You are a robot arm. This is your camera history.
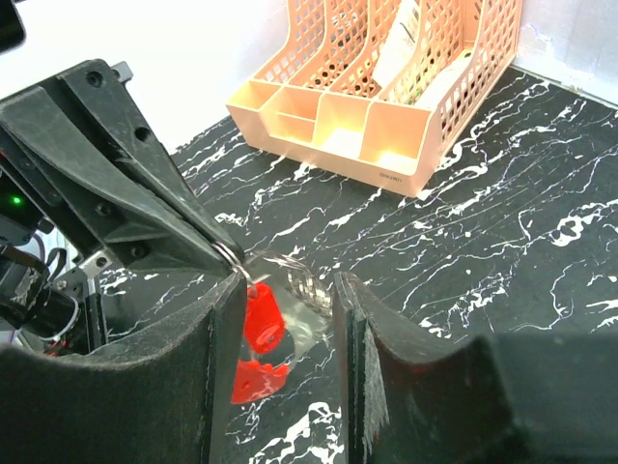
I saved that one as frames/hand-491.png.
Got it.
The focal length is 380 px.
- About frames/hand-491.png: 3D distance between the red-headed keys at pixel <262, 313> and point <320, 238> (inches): 12
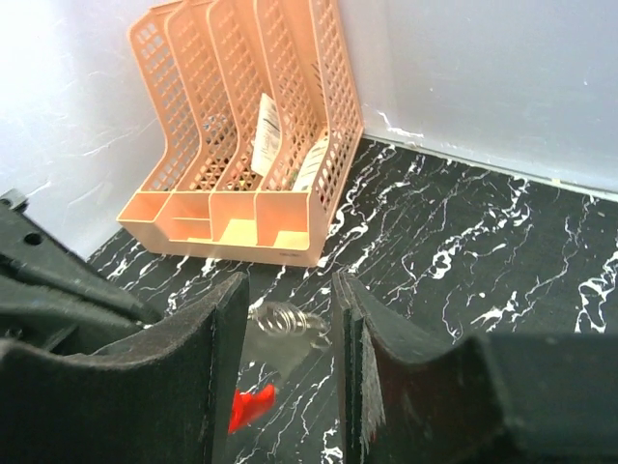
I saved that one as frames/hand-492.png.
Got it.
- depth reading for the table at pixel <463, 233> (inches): 20
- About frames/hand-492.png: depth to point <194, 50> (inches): 25
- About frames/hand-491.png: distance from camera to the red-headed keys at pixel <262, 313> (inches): 7
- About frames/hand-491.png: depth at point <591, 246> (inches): 15
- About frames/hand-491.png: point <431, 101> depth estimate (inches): 21
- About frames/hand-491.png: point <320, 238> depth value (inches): 19
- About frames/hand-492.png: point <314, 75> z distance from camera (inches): 26
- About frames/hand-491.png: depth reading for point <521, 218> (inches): 16
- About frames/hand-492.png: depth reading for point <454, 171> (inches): 22
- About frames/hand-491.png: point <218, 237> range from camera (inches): 7
